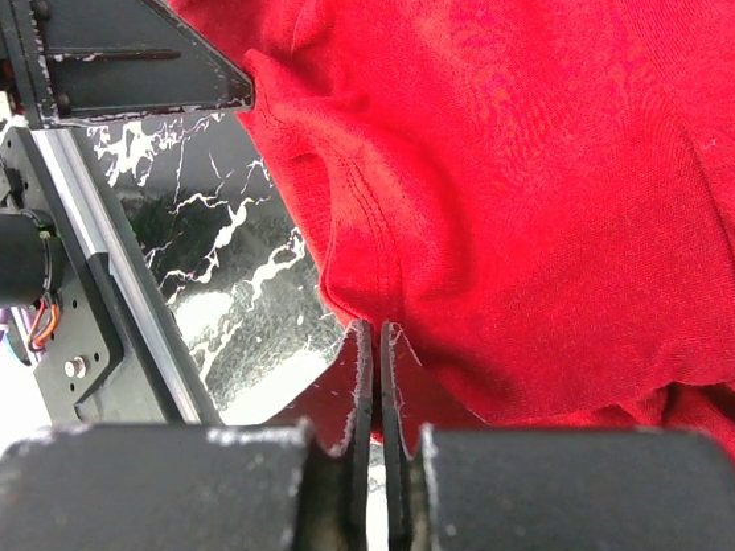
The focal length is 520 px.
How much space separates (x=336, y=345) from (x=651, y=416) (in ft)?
0.42

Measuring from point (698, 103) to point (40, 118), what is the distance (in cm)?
20.3

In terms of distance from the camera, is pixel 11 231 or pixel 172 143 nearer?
pixel 172 143

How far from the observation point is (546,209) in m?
0.15

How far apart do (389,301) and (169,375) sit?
197 mm

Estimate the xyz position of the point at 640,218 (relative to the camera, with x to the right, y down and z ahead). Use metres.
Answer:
(0.077, -0.016, 0.142)

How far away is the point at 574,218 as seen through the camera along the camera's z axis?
0.15m

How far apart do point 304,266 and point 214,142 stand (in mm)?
88

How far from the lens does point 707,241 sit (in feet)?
0.44

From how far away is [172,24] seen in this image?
19.3cm

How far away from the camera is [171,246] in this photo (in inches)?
11.68

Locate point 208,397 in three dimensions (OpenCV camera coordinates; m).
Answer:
(-0.087, 0.067, 0.287)

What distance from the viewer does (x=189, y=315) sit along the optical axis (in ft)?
0.95

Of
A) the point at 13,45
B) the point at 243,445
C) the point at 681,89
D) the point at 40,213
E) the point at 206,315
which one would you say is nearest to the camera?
the point at 243,445

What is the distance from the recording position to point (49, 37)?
0.17 meters

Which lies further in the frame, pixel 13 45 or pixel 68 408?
pixel 68 408

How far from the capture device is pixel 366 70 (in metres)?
0.20

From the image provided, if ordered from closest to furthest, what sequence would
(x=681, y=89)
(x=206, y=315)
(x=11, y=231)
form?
(x=681, y=89), (x=206, y=315), (x=11, y=231)

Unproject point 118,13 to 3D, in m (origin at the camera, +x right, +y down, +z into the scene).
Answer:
(-0.088, -0.092, 0.182)

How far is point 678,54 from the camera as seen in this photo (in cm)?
13.8

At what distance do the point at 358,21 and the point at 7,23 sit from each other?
11.5 cm

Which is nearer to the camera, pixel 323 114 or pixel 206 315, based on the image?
pixel 323 114

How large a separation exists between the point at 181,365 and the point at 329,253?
0.544ft
